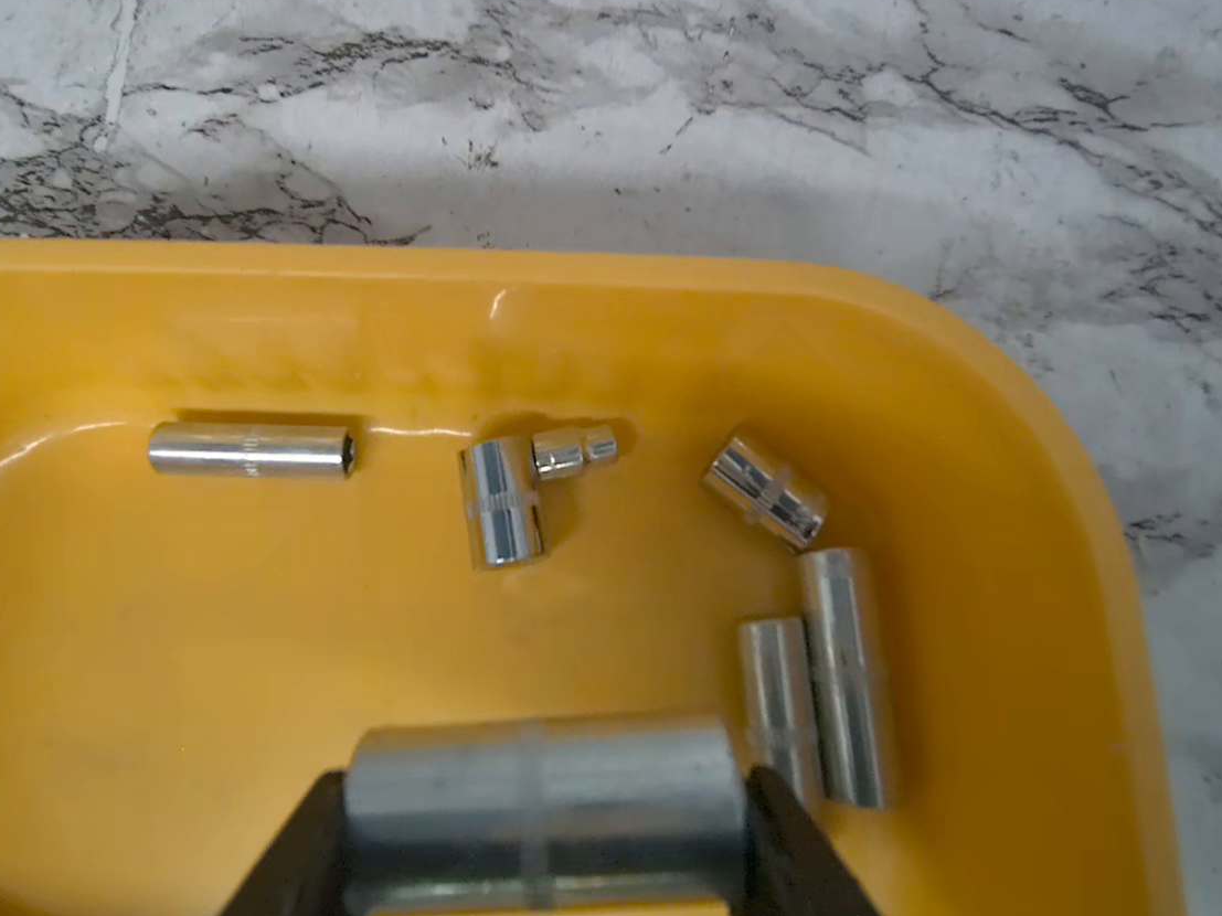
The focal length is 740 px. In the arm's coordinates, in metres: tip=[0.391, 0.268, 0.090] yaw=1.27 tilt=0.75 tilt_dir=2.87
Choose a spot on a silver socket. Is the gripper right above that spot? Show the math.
Silver socket: pixel (603, 820)
Going straight down, the gripper lands at: (553, 824)
Gap right in the picture ~ 0.006 m
Gap up in the picture ~ 0.004 m
Picture right, in the arm's axes = (cos(yaw), sin(yaw)) = (cos(1.27), sin(1.27)) = (0.296, 0.955)
Picture up, in the arm's axes = (-sin(yaw), cos(yaw)) = (-0.955, 0.296)
Move = gap right * picture right + gap up * picture up = 0.006 * (0.296, 0.955) + 0.004 * (-0.955, 0.296) = (-0.002, 0.007) m
Goal = tip + move = (0.391, 0.268) + (-0.002, 0.007) = (0.389, 0.275) m
Distance to move = sqrt((-0.002)**2 + 0.007**2) = 0.007 m
Lined up (within 0.02 m)? 0.007 < 0.02, so yes
